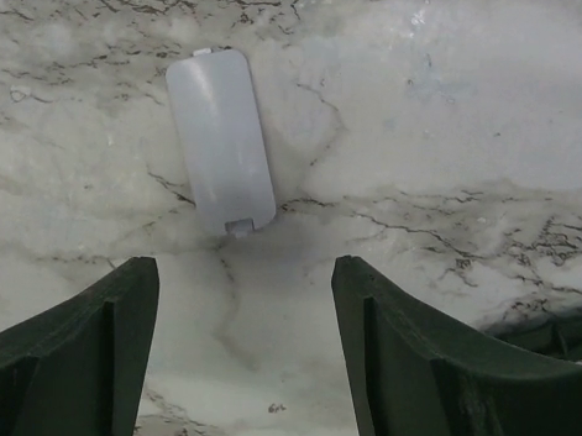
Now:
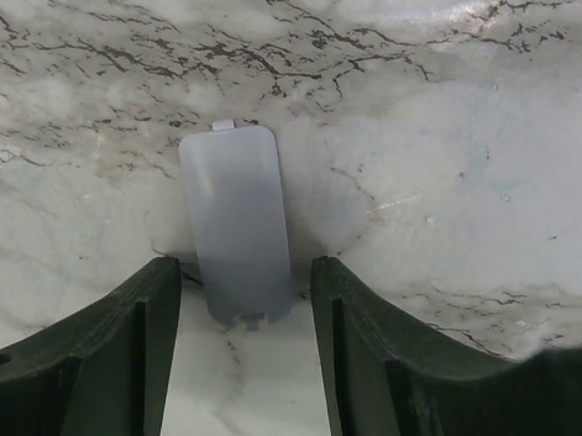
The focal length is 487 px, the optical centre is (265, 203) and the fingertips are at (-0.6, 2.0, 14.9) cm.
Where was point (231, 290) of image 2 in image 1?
[219, 202]
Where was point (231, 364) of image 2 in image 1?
[225, 282]
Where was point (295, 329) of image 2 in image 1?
[282, 241]
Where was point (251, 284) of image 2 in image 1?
[237, 194]
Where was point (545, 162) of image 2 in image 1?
[479, 65]
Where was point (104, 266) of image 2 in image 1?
[106, 193]
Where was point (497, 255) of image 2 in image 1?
[450, 154]
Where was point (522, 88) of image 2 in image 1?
[450, 0]
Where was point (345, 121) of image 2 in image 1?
[305, 41]
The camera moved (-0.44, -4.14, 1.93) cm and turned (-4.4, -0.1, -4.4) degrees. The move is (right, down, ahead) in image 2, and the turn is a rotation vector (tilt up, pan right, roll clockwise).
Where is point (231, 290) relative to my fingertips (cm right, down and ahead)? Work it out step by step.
Same point in image 1: (219, 202)
Lens distortion: small
Corrected for the turn = (219, 202) rotated by (4.4, 0.1, 4.4) degrees = (221, 161)
Shift in y = 161 - 290 = -129 px
Pixels from centre = 161 - 203 = -42 px
Depth = (focal length * move down - pixels from centre * move ahead) / shift = (487 * (-4.14) - (-42) * 1.93) / (-129) = (-2016.18 - (-81.06)) / (-129) = -1935.12 / (-129) = 15.0 cm
Right of the camera = (x - centre x) * depth / focal length = (231 - 265) * 15.0 / 487 = -1.0 cm
Down from the camera = (y - centre y) * depth / focal length = (290 - 203) * 15.0 / 487 = 2.7 cm
From the fingertips = (right, down, depth) - fingertips = (-1.0, 2.7, 15.0) - (-0.6, 2.0, 14.9) = (-0.4, 0.7, 0.1) cm
Between the fingers? yes
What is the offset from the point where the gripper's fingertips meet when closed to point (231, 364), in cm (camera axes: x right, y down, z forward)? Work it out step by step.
Same point in image 1: (225, 282)
Lens distortion: small
Corrected for the turn = (225, 282) rotated by (4.4, 0.1, 4.4) degrees = (222, 241)
Shift in y = 241 - 364 = -123 px
Pixels from centre = 241 - 203 = 38 px
Depth = (focal length * move down - pixels from centre * move ahead) / shift = (487 * (-4.14) - 38 * 1.93) / (-123) = (-2016.18 - 73.34) / (-123) = -2089.52 / (-123) = 17.0 cm
Right of the camera = (x - centre x) * depth / focal length = (231 - 265) * 17.0 / 487 = -1.2 cm
Down from the camera = (y - centre y) * depth / focal length = (364 - 203) * 17.0 / 487 = 5.6 cm
From the fingertips = (right, down, depth) - fingertips = (-1.2, 5.6, 17.0) - (-0.6, 2.0, 14.9) = (-0.6, 3.6, 2.1) cm
Between the fingers? no
